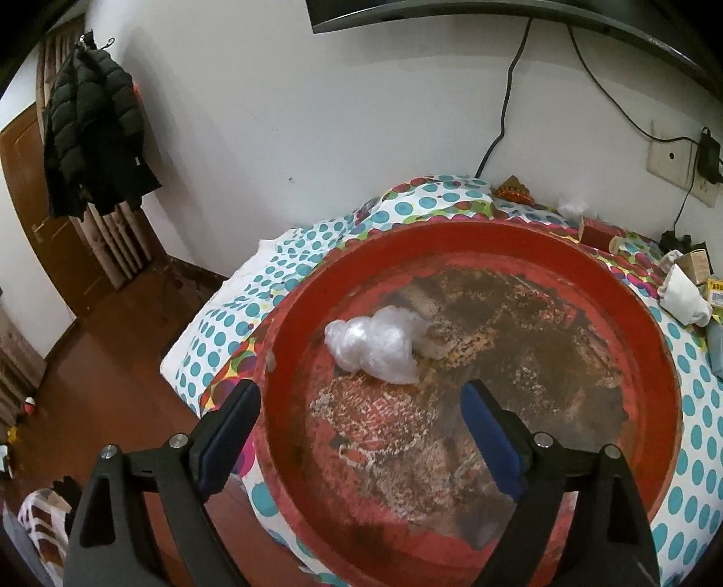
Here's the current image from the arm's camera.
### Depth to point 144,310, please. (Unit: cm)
Around 149.3 cm

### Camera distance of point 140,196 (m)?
Around 0.776 m

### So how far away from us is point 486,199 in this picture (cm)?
Around 33.8 cm

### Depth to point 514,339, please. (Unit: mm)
Around 199 mm

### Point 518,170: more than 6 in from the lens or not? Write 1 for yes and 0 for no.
1

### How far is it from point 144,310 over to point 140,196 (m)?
Around 1.051 m

